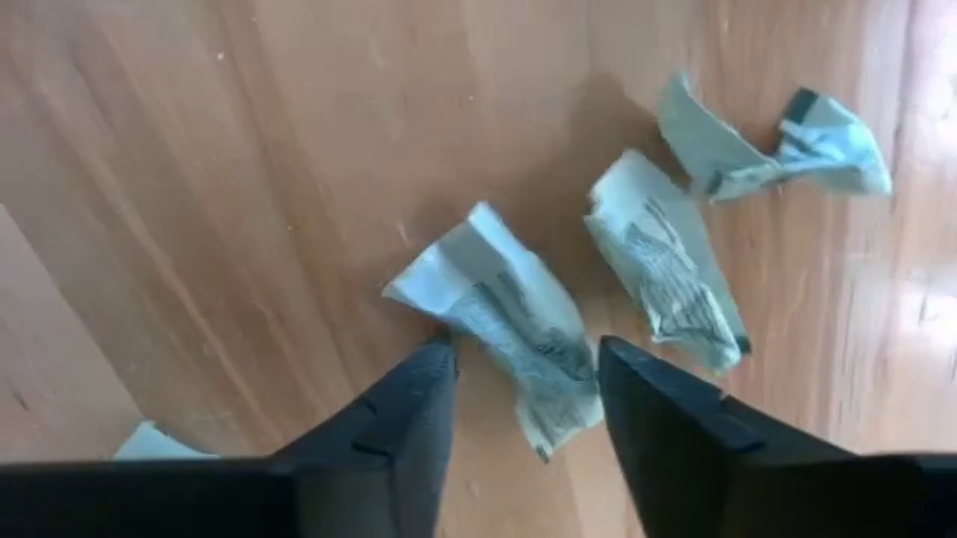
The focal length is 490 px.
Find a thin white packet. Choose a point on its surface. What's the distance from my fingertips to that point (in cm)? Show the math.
Where the fingertips would meet: at (536, 353), depth ≈ 10.9 cm
Thin white packet: at (480, 283), depth ≈ 9.6 cm
Ahead = object depth − fingertip depth = 9.6 − 10.9 = -1.3 cm
Right of the fingertips ≈ -1.2 cm
Down from the fingertips ≈ -1.6 cm
Straight-line distance = √(ahead² + right² + down²) = √((-1.3)² + (-1.2)² + (-1.6)²) = 2.4 cm
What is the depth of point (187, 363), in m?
0.10
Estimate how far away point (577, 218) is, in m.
0.10
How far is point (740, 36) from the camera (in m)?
0.10
